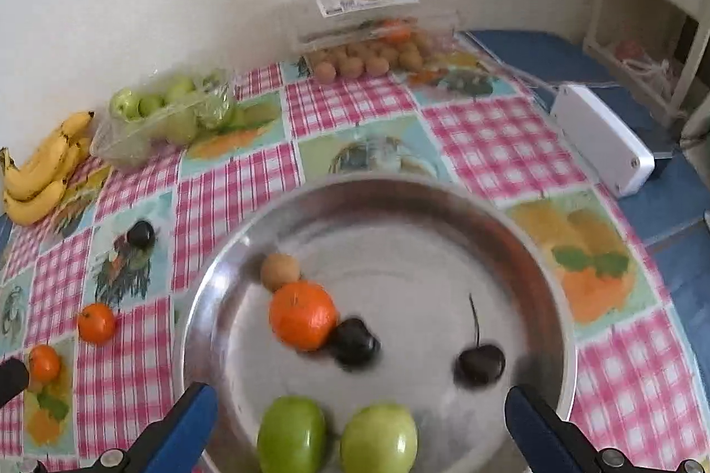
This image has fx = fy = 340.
From the camera's point of view, which is nearer: the small brown fruit or the tangerine?
The tangerine.
What is the distance between the camera and the steel bowl? (Unit: mm)
201 mm.
Planning a pinch grasp on the dark plum: how wide is it? (Unit: mm)
31 mm.
how far apart the small brown fruit located at (279,271) and the cherry located at (480,363)
(Unit: mm)
137 mm.
From this vantage point, how far off is the cherry? (Unit: mm)
177 mm.
